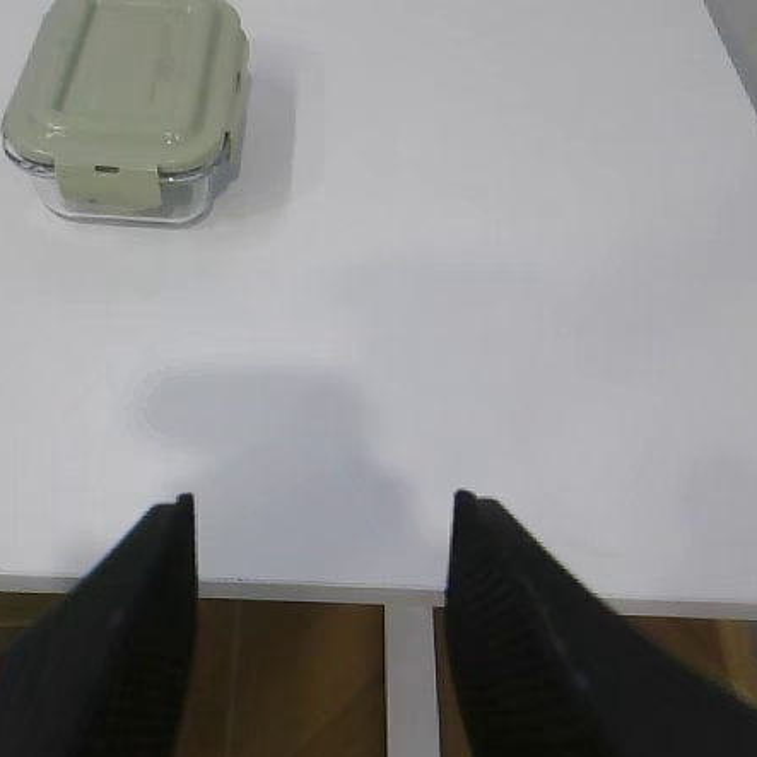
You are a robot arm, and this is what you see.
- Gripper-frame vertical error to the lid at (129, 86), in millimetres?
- 36 millimetres up
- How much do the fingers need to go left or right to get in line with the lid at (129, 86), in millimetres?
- 81 millimetres left
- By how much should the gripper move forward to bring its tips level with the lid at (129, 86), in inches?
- 12.0 inches
